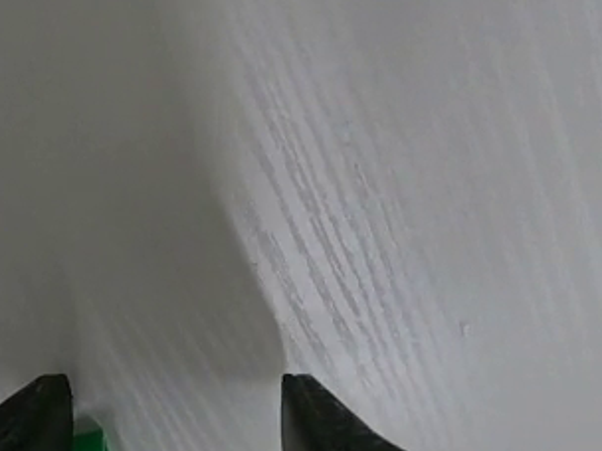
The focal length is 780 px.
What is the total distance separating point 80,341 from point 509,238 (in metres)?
0.086

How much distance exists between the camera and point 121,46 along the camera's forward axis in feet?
0.421

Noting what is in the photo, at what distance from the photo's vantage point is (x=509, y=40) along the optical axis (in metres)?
0.146

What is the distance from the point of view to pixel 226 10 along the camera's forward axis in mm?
131

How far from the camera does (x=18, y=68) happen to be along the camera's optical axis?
0.410 feet

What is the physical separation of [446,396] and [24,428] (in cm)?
9.3

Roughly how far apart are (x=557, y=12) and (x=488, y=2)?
1.3 cm

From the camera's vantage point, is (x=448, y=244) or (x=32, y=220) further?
(x=448, y=244)

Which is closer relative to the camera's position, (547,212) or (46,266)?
(46,266)

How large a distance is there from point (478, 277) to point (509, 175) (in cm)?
2.1

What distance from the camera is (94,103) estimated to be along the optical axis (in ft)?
0.426

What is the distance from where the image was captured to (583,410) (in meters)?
0.178

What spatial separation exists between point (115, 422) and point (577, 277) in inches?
3.88

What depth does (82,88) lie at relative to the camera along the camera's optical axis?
0.422 ft

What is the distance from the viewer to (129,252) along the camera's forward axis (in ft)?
0.458

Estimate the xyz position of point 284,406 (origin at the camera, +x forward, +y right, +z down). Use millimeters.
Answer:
(142, -3, 33)

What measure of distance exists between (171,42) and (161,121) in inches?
0.52

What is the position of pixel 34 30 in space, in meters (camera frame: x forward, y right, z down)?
(0.124, -0.043, -0.031)

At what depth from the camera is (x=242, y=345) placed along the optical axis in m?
0.152

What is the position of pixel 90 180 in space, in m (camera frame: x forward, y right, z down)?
(0.134, -0.037, -0.008)
